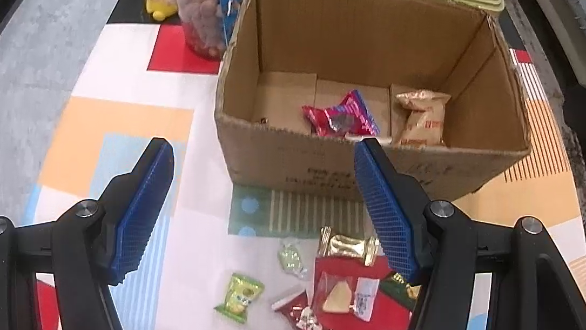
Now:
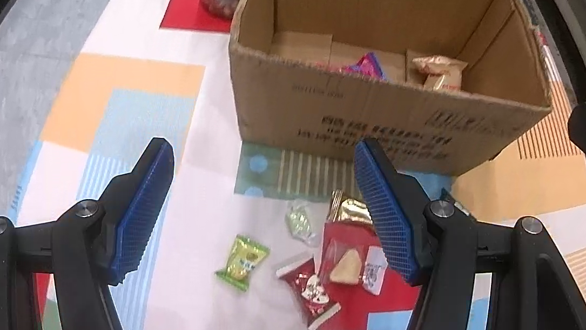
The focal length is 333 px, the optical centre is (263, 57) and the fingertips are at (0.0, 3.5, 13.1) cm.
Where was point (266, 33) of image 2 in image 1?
[251, 79]
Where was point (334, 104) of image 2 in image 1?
[317, 159]
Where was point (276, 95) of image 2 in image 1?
[262, 152]
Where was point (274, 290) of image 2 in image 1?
[271, 321]
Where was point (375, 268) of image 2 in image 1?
[365, 297]
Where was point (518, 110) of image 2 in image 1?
[496, 157]
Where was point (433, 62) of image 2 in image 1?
[416, 97]
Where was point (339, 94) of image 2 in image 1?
[322, 153]
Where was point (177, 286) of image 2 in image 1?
[181, 320]
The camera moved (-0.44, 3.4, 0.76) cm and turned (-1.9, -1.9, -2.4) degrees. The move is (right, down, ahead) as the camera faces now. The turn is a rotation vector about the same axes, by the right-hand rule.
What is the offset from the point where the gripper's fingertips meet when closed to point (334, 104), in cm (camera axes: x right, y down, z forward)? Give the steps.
Match in image 1: (317, 159)
Lens distortion: too large to triangulate
Depth ≈ 21.2 cm
Right of the camera = (x − centre x) × depth / focal length = (334 − 263) × 21.2 / 333 = 4.5 cm
Down from the camera = (y − centre y) × depth / focal length = (104 − 57) × 21.2 / 333 = 3.0 cm
From the fingertips = (right, down, depth) − fingertips = (4.5, 3.0, 21.2) − (0.0, 3.5, 13.1) = (4.5, -0.5, 8.1) cm
Is that point where the fingertips would close? no
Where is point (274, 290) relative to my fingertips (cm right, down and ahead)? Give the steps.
Match in image 1: (271, 321)
Lens distortion: too large to triangulate
Depth ≈ 23.3 cm
Right of the camera ≈ 1.0 cm
Down from the camera ≈ 19.8 cm
From the fingertips = (right, down, depth) − fingertips = (1.0, 19.8, 23.3) − (0.0, 3.5, 13.1) = (1.0, 16.3, 10.2) cm
Is that point where the fingertips would close? no
